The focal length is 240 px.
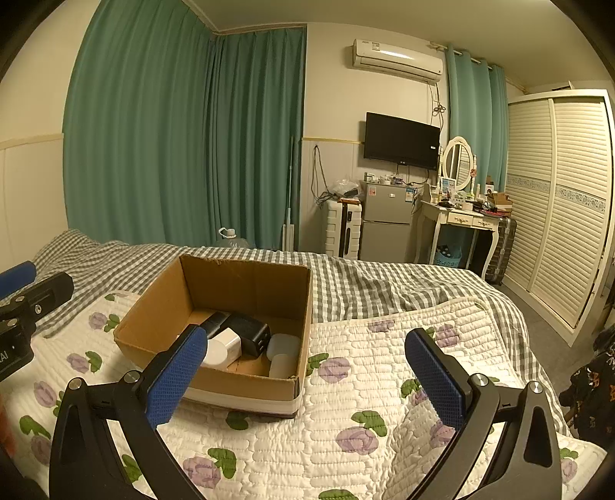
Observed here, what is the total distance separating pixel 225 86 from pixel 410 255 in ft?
8.086

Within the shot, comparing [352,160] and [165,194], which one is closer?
[165,194]

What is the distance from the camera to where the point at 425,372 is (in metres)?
0.081

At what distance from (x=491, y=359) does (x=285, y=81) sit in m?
2.396

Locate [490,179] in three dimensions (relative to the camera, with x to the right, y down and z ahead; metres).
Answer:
(1.901, -0.814, 1.816)

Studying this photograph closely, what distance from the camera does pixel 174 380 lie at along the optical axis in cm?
7.2

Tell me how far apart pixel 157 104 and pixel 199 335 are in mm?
1718

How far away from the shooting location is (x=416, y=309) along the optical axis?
37.8cm

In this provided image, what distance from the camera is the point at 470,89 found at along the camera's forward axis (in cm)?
149.3

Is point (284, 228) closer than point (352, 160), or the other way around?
point (352, 160)

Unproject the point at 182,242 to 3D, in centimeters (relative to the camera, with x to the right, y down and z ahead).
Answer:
(-100.3, -12.8, 173.2)

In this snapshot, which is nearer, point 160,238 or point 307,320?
point 307,320

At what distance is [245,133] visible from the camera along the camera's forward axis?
6.443 ft

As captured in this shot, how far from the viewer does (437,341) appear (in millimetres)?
327

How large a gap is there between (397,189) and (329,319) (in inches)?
62.94

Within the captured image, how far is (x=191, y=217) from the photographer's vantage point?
73.64 inches

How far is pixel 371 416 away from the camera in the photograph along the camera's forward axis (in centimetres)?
23.4
